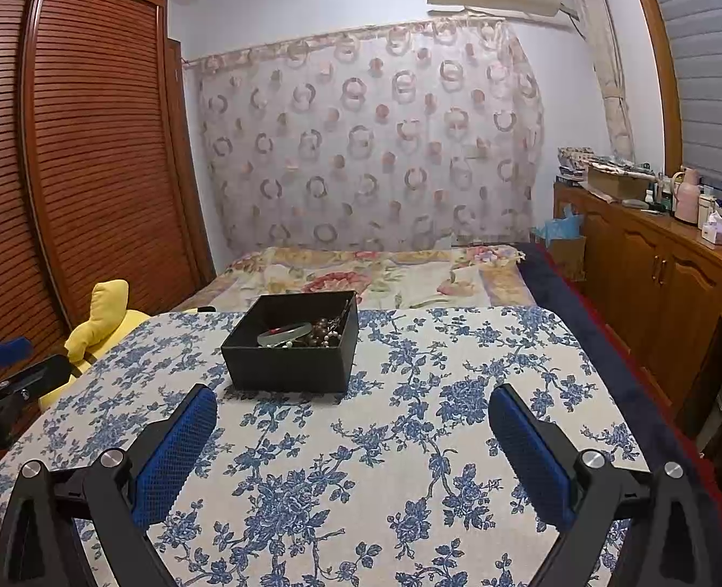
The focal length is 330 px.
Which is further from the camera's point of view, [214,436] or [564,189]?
[564,189]

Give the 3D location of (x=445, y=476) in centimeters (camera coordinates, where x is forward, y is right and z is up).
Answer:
(22.4, 6.6, -14.1)

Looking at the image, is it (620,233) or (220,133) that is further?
(220,133)

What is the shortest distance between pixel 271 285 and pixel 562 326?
44.32 inches

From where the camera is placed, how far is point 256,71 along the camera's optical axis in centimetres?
181.9

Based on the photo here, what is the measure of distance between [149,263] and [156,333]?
30.94 inches

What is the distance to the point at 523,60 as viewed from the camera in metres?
1.592

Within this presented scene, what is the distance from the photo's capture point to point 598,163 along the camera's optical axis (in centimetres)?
132.2

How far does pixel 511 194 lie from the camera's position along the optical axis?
6.474ft

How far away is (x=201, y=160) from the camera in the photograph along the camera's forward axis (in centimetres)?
209.3

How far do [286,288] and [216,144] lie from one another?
1485 mm

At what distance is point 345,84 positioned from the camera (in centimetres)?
183.7

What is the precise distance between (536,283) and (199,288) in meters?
1.441

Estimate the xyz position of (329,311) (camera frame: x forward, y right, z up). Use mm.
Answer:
(427, -41, -23)

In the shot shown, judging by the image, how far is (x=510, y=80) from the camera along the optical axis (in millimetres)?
1668

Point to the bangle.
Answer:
(284, 335)

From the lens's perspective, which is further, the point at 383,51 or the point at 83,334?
the point at 383,51

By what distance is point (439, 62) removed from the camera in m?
1.703
